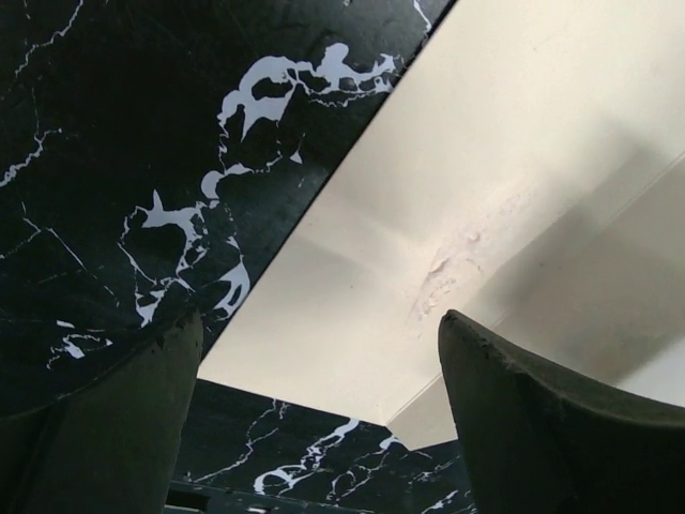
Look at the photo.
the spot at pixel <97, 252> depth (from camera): 6.1 inches.
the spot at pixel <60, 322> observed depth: 6.6 inches.
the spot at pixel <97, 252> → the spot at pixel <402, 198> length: 4.2 inches.
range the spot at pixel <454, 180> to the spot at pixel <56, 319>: 6.1 inches.
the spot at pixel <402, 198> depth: 6.4 inches.
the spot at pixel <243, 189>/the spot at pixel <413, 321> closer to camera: The spot at pixel <243, 189>.
